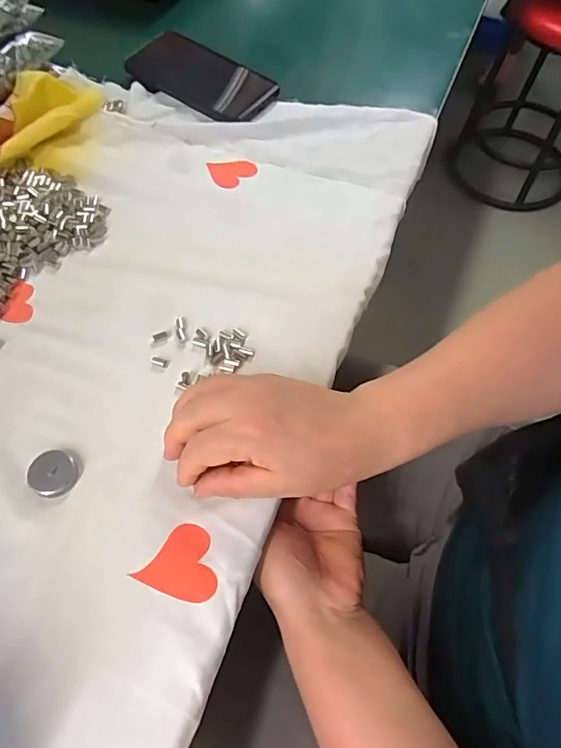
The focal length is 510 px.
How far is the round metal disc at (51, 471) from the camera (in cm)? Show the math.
Edge pixels: (26, 473), (81, 473)
True size ≈ 3.5 cm
Apparent size = 81 - 26 = 55 px
Distance from the camera = focal length × true size / apparent size = 510 × 3.5 / 55 = 32.5 cm
